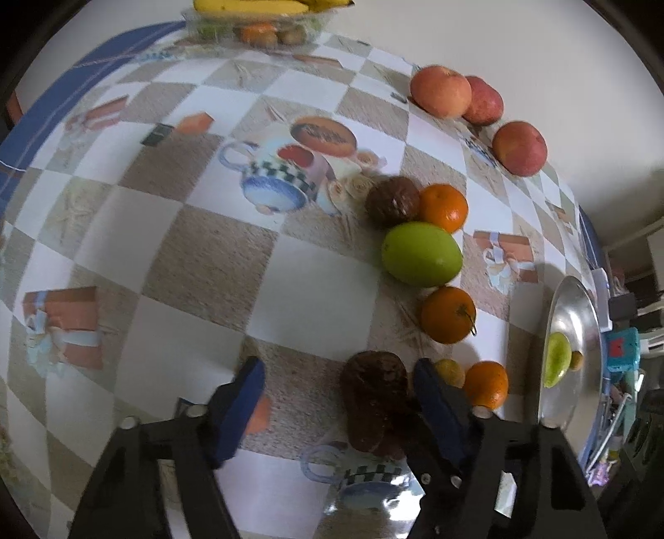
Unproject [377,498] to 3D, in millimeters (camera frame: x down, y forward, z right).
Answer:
(130, 120, 26)

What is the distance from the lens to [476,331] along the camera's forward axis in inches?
6.54

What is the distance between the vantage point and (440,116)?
0.724 ft

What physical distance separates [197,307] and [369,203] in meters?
0.116

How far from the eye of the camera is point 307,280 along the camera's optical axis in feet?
0.466

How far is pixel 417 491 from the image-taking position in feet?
0.419

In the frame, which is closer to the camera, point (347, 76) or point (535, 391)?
point (535, 391)

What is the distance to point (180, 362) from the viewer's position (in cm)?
11.1

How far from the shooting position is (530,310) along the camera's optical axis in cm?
19.8

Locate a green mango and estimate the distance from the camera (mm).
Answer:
(421,254), 131 mm

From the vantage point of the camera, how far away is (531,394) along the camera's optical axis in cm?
16.7

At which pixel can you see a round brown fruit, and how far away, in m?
(392,202), 0.140 m

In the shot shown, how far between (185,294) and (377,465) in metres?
0.147

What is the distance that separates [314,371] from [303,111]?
194 millimetres

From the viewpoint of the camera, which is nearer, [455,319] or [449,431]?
[449,431]

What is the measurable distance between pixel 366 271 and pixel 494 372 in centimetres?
10.6

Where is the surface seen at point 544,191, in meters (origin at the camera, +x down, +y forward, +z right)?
(-0.162, 0.286, 0.338)

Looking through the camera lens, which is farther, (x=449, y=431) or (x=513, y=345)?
(x=513, y=345)

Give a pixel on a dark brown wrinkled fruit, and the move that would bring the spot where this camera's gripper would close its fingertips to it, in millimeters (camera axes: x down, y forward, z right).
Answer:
(373, 398), offset (14, -21, 18)

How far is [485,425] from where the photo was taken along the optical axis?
0.066 metres
